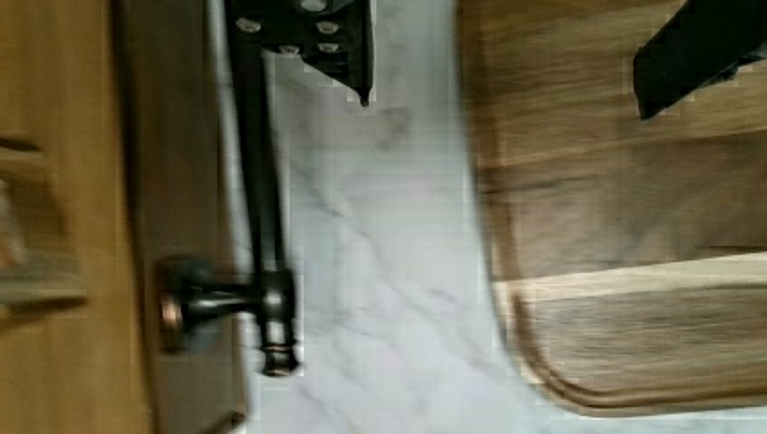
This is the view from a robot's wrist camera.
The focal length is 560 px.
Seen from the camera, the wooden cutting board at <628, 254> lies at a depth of 34.5cm.
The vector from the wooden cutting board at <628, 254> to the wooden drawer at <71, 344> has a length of 31.0cm.
